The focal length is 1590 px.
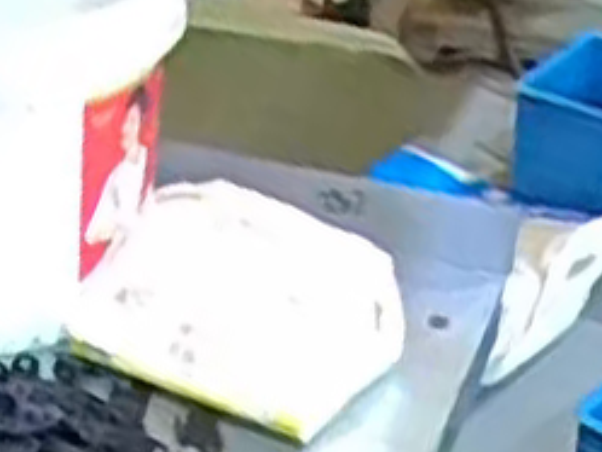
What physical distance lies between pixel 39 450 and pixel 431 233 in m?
0.251

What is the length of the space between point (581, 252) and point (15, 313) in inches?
63.87

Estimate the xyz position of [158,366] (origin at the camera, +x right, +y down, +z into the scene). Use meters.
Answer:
(-0.059, 0.058, 0.672)

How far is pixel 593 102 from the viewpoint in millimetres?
2449

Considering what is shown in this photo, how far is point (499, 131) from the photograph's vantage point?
2.544 meters

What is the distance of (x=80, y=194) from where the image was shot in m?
0.681

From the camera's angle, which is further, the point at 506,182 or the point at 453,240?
the point at 506,182

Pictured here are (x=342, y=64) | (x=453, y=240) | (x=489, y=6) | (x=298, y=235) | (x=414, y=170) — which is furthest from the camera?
(x=489, y=6)

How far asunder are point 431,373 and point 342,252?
0.091m

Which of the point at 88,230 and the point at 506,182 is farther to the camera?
the point at 506,182

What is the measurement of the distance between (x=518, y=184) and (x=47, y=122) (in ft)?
6.207

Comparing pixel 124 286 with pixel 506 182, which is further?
pixel 506 182

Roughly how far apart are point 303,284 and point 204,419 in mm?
68

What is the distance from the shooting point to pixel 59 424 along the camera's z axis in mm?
644

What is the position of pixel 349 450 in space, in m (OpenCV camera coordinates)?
(0.020, 0.091, 0.651)

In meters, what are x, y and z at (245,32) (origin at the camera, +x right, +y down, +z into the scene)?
(-0.064, -0.224, 1.840)

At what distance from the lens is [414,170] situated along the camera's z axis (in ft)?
7.539

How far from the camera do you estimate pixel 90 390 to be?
67.4 cm

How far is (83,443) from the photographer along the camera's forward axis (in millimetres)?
634

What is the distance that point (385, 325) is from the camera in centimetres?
68.3

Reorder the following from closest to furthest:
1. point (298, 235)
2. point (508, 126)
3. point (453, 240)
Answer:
point (298, 235) < point (453, 240) < point (508, 126)

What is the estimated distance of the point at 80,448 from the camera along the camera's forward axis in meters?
0.630

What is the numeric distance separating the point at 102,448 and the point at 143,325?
6.7 cm
